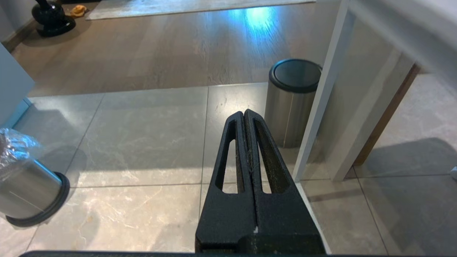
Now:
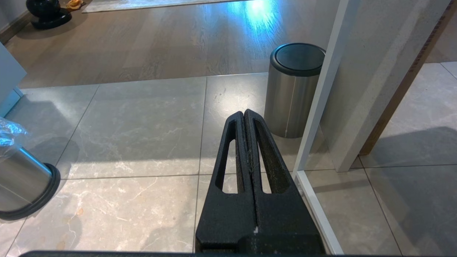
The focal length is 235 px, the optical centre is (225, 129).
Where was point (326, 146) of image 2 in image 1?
[322, 157]
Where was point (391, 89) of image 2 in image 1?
[380, 110]
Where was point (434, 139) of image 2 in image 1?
[424, 150]
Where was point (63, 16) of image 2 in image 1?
[67, 23]
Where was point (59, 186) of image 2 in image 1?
[68, 194]
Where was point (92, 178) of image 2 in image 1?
[100, 186]
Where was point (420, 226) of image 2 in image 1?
[408, 234]
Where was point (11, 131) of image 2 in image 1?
[26, 145]
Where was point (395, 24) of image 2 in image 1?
[383, 53]
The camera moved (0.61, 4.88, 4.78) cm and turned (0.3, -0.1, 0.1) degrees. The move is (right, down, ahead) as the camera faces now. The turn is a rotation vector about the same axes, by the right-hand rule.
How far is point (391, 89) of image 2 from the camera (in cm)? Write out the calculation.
Same point in image 1: (380, 110)
Lens distortion: small
Without the rotation = (380, 110) rotated by (-0.3, 0.1, -0.1) degrees = (380, 111)
Disparity in y = 111 - 89 = 22 px
Pixels from centre = 111 - 129 = -18 px
Depth = (focal length · move down - pixels from centre · move ahead) / disparity = (235 · 4.88 - (-18) · 4.78) / 22 = (1146.8 - (-86.04)) / 22 = 1232.84 / 22 = 56.0 cm
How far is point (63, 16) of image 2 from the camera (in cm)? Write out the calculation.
Same point in image 1: (67, 23)
Lens distortion: small
Without the rotation = (67, 23) rotated by (-0.3, 0.1, -0.1) degrees = (68, 25)
Disparity in y = 25 - 16 = 9 px, too small to triangulate
Depth ≈ 172.8 cm
